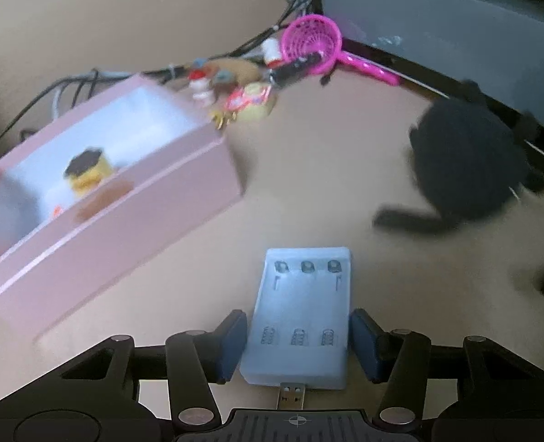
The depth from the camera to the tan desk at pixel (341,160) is 26.7 cm.
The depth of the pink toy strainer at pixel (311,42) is 40.3 cm.
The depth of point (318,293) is 14.9 cm.
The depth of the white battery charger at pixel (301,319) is 14.2 cm.
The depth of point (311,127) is 30.8 cm.
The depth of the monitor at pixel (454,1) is 21.8 cm.
